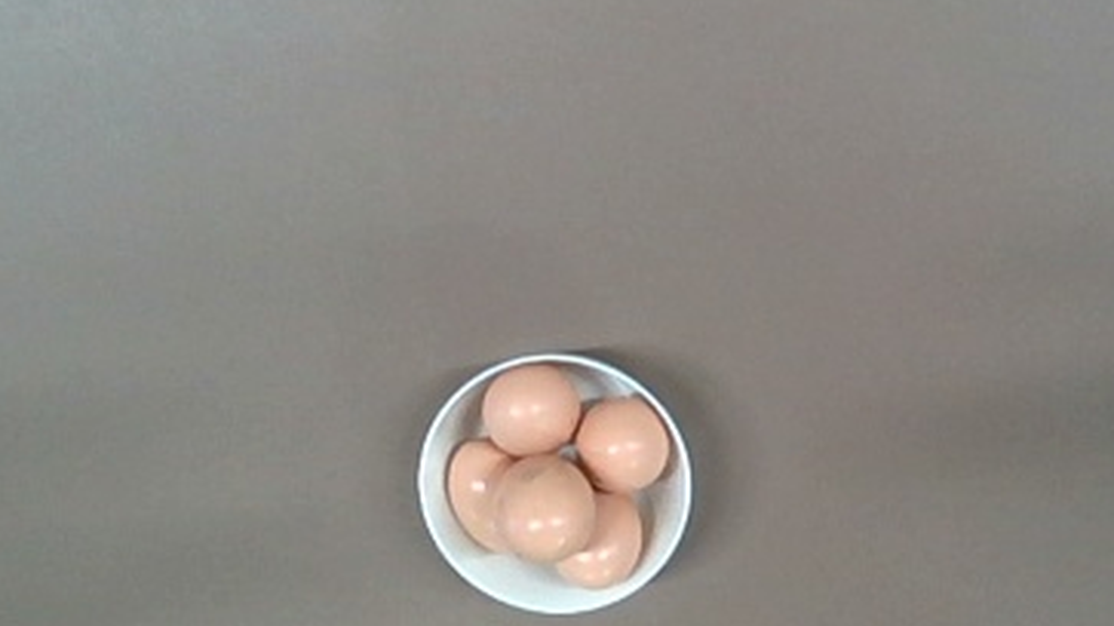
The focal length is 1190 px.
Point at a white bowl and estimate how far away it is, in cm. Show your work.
Pixel: (517, 581)
Endpoints: (418, 483), (688, 483)
Size in the image = 688 − 418 = 270 px
Physical size ≈ 11.9 cm
Depth = focal length × physical size ÷ size in the image = 1190 × 11.9 ÷ 270 = 52.4 cm
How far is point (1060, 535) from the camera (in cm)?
56.6
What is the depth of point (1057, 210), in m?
0.538
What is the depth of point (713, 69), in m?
0.527
